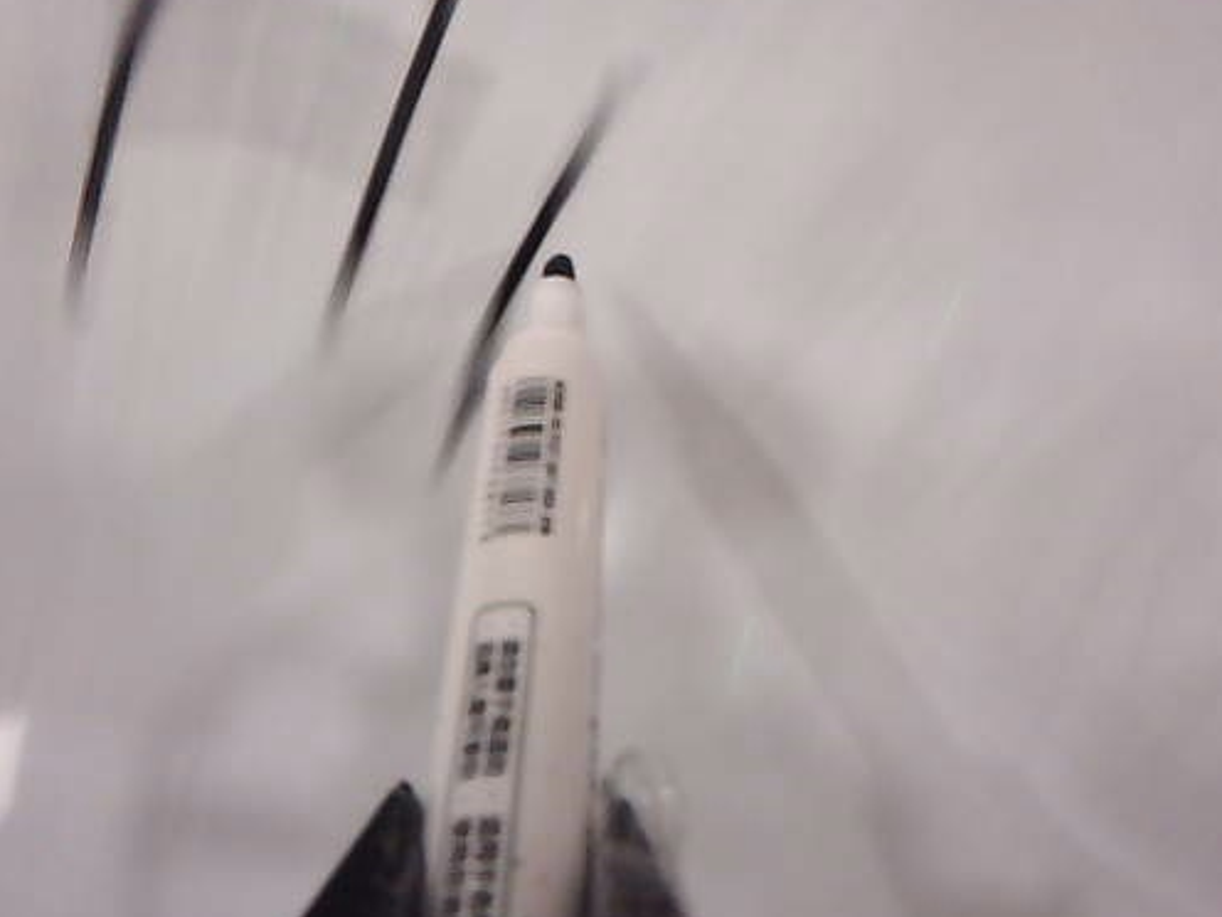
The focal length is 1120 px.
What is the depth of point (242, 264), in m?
0.19
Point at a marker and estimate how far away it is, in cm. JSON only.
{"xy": [513, 787], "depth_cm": 9.3}
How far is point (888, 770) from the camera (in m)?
0.21
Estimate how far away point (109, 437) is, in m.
0.21
